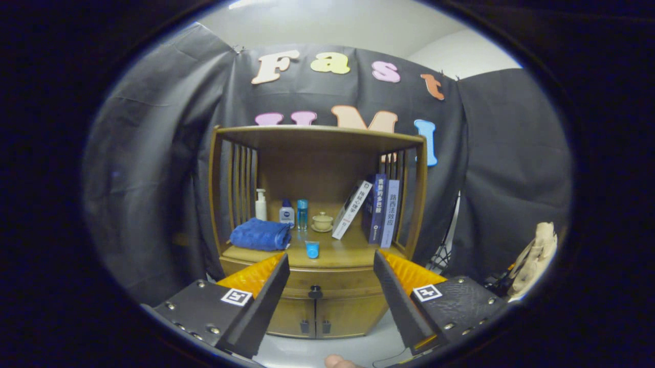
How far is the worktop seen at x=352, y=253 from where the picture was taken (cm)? 47.1 cm
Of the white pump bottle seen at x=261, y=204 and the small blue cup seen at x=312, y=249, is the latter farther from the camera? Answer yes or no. No
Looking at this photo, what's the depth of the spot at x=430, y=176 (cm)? 81.3 cm
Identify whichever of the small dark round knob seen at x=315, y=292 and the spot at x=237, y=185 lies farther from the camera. The spot at x=237, y=185
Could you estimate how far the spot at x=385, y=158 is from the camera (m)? 0.650 m
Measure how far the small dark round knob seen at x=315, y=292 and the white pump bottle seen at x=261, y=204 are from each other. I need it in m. 0.422 m
